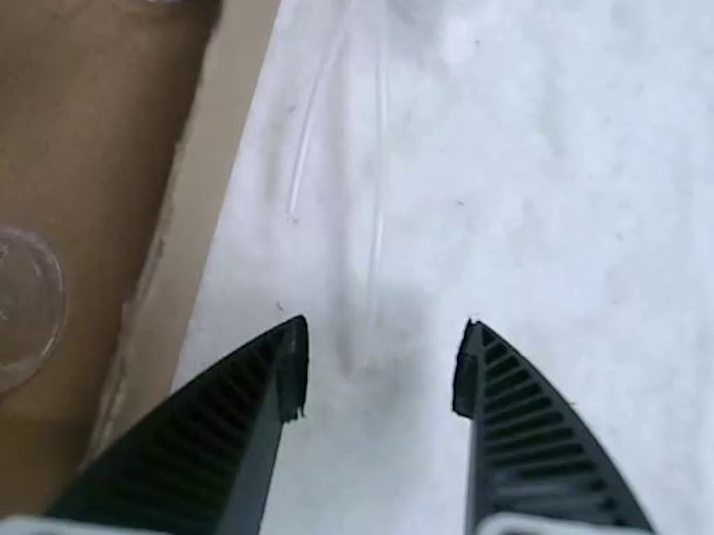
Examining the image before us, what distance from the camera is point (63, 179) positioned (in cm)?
14.3

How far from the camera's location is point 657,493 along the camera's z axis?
14.0 centimetres

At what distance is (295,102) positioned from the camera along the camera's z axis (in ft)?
0.479

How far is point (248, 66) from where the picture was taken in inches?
5.37

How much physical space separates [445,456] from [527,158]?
0.231 ft

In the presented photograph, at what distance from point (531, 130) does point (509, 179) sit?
0.013m

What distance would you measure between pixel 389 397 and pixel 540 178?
61 mm

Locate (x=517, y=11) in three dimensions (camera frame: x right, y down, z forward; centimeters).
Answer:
(3.7, -6.0, 14.8)

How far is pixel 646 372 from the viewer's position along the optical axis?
0.467 feet

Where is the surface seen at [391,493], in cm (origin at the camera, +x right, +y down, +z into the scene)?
(0.8, 5.0, 14.0)

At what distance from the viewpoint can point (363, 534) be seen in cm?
13.9

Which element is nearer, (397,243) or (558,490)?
(558,490)

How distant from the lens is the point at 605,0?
0.149 meters

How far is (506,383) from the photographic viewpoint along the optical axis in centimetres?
10.9

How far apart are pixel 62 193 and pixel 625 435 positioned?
138 millimetres

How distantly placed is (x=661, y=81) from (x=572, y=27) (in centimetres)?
2.4

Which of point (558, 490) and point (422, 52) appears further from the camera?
point (422, 52)

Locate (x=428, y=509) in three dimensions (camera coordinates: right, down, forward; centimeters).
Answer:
(1.6, 5.4, 14.0)

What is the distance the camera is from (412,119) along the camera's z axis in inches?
5.75

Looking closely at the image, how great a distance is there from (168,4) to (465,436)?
12.0 centimetres

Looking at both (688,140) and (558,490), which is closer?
(558,490)
